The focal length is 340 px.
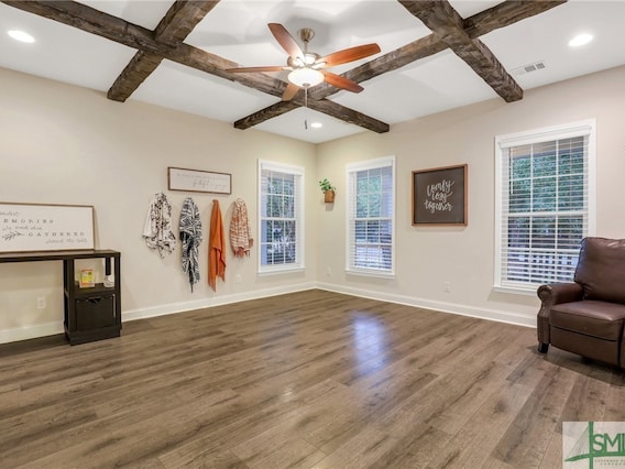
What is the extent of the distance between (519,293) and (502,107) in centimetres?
226

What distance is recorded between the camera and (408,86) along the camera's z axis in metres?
3.80

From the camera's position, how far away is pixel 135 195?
4.36 m

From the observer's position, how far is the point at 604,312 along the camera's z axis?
2610 millimetres

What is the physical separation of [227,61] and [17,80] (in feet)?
7.40

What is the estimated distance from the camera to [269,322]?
13.5ft

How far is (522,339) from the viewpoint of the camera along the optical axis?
3.41 metres

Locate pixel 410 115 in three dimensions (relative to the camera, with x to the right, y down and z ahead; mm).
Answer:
(1412, -1706, 4775)

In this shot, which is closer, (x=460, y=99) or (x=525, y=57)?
(x=525, y=57)

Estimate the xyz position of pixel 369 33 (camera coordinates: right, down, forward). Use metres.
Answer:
(0.47, -1.66, 2.78)

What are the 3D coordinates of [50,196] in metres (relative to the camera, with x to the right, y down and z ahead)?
(-2.84, -0.41, 3.75)

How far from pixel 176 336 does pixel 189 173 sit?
226cm

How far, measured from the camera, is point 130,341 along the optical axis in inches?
136

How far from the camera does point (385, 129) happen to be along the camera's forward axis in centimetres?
520

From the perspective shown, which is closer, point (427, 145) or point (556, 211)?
point (556, 211)

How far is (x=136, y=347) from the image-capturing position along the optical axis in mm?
3287

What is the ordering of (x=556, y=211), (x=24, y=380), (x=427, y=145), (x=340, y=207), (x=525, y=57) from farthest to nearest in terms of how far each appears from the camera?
(x=340, y=207) > (x=427, y=145) > (x=556, y=211) > (x=525, y=57) > (x=24, y=380)

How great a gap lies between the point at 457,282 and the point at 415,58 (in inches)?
113

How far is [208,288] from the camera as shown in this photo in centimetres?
498

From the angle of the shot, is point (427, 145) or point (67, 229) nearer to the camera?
point (67, 229)

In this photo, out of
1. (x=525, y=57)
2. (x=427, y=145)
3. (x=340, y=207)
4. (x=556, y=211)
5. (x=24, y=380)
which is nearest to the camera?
(x=24, y=380)

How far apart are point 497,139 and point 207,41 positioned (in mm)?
3423

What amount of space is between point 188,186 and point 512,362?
4310 millimetres
